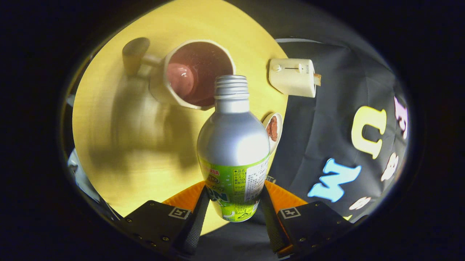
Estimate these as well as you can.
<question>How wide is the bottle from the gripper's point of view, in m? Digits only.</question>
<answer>0.056</answer>
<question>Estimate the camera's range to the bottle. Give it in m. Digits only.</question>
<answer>0.077</answer>
